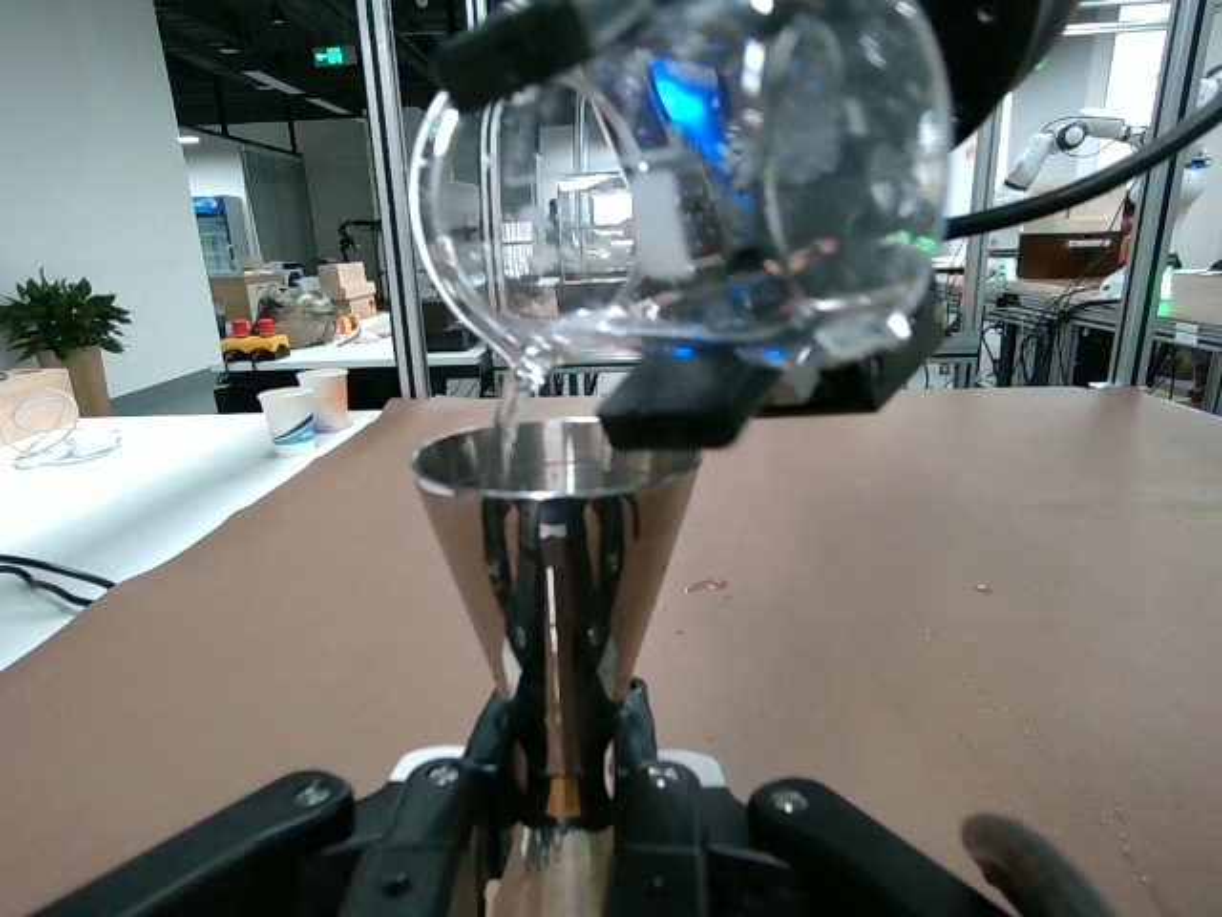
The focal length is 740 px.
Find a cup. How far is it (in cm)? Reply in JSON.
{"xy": [329, 383], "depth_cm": 109.4}
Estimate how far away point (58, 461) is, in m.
1.009
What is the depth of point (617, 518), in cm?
11.0
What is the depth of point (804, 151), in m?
0.110
